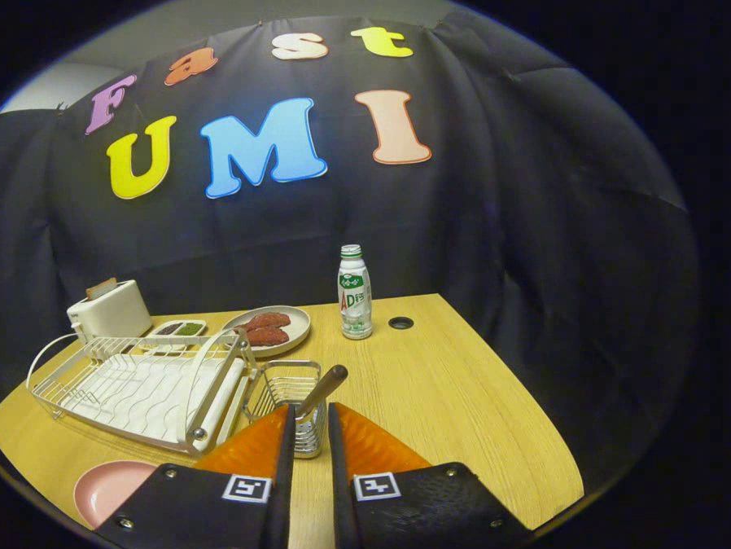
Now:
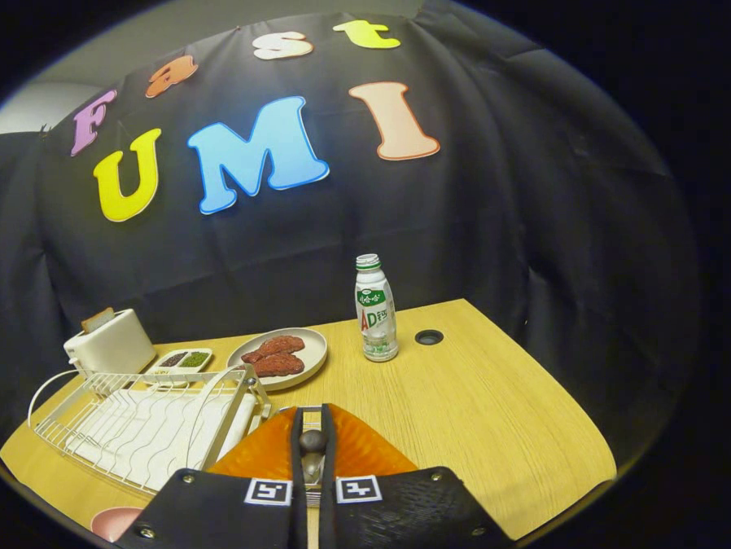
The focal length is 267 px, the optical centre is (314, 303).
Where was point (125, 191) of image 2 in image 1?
[136, 172]
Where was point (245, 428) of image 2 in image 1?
[234, 387]
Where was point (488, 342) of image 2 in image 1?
[452, 331]
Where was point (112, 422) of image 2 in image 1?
[110, 383]
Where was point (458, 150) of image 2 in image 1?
[449, 158]
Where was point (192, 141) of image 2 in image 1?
[204, 130]
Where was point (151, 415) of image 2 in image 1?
[148, 376]
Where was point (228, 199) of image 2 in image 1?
[232, 187]
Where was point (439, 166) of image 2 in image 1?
[429, 172]
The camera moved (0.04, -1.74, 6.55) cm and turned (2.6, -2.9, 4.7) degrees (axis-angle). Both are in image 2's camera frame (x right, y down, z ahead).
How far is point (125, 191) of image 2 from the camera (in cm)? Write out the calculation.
Same point in image 1: (136, 172)
Lens distortion: too large to triangulate
Depth by eye ≈ 55.8 cm
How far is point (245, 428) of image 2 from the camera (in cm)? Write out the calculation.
Same point in image 1: (234, 387)
Lens distortion: too large to triangulate
Depth by eye ≈ 28.8 cm
